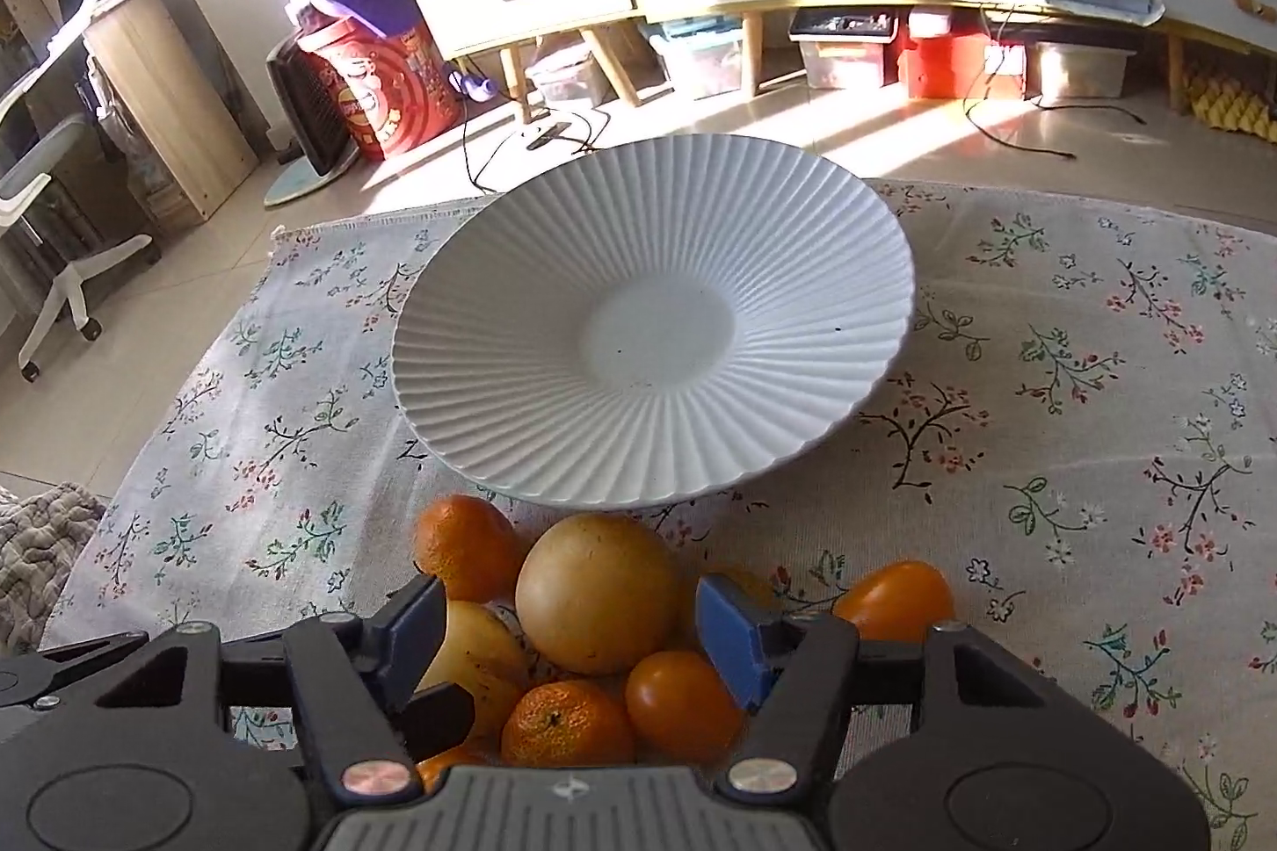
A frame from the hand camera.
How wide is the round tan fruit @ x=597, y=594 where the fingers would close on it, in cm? 5.0
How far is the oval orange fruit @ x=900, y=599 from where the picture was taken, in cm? 15.1
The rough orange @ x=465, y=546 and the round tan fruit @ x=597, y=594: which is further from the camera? rough orange
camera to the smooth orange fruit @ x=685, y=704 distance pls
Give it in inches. 6.3
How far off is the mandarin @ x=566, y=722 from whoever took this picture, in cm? 16.5
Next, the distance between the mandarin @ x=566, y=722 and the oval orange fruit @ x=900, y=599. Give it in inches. 3.7
